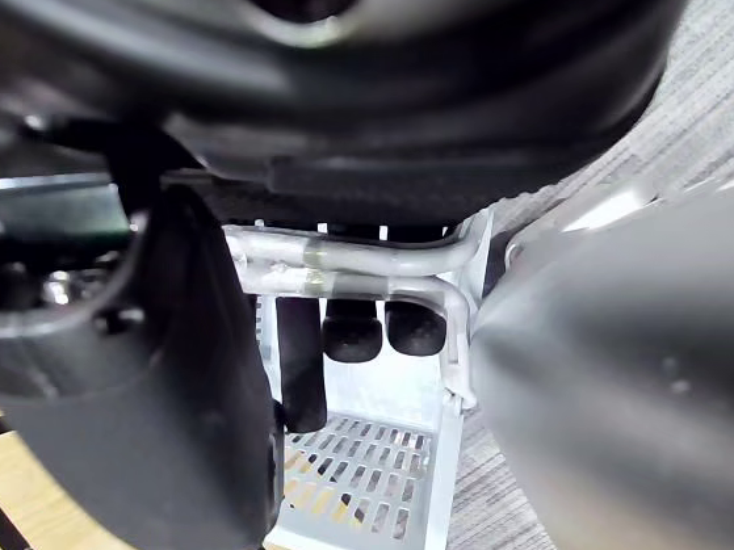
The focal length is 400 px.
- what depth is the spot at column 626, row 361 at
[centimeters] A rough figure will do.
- Roughly 12 cm
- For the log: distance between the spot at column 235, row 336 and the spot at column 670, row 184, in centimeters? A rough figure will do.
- Roughly 69 cm
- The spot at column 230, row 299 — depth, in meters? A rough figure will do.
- Roughly 0.06 m
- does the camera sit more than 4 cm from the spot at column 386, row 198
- Yes
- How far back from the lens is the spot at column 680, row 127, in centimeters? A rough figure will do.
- Roughly 55 cm
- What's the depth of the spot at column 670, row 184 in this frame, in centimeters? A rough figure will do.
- Roughly 56 cm
